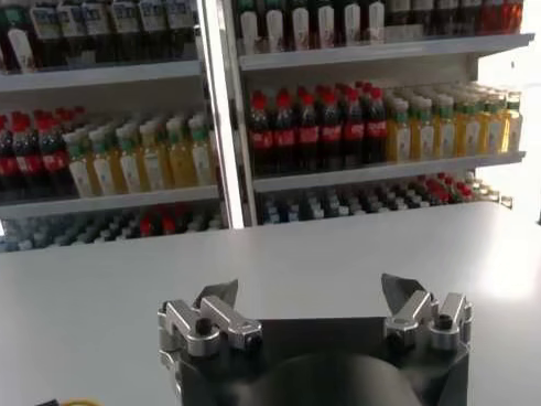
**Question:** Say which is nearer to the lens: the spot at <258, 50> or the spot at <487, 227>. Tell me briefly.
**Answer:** The spot at <487, 227> is the nearer one.

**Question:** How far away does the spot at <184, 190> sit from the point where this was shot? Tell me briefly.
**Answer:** That's 1125 mm.

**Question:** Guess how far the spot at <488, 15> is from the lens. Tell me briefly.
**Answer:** The depth is 1030 mm.

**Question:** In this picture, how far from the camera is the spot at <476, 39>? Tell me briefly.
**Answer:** About 1014 mm from the camera.

